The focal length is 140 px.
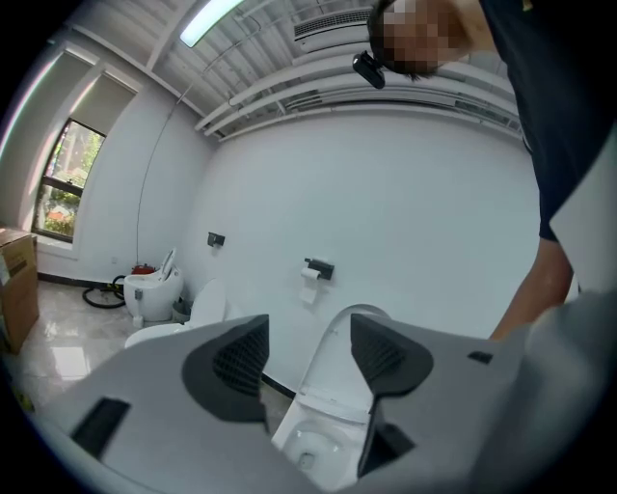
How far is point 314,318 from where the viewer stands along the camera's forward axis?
87.4 cm

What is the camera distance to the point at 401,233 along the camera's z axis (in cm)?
77.1

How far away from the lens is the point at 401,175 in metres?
0.825

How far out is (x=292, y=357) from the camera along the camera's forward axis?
0.871 metres

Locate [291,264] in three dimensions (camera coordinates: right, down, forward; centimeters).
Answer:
(-12.0, 14.0, 101.2)

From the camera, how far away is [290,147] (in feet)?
4.171

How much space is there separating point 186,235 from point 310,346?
222.1cm

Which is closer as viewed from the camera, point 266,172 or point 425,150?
point 425,150

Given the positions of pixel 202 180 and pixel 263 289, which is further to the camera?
pixel 202 180

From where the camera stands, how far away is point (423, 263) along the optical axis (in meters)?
0.691

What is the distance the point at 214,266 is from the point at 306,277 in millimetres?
1103

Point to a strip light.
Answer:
(210, 18)

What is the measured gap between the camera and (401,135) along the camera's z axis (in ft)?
2.834

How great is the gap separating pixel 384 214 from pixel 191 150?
279.4 centimetres

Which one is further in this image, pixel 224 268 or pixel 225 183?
pixel 225 183

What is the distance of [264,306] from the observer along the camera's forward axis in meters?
1.036

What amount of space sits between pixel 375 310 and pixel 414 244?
17.57 inches

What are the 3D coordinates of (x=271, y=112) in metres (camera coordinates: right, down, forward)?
(-0.536, -1.907, 1.626)
